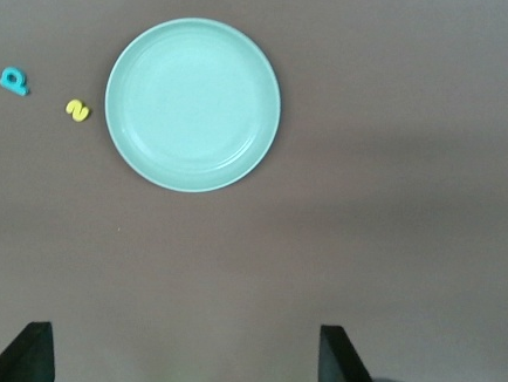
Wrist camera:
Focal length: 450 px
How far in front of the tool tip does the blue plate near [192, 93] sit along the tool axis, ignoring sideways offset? 0.379 m
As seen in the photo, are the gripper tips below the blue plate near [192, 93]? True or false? True
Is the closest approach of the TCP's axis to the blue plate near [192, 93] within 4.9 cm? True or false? False
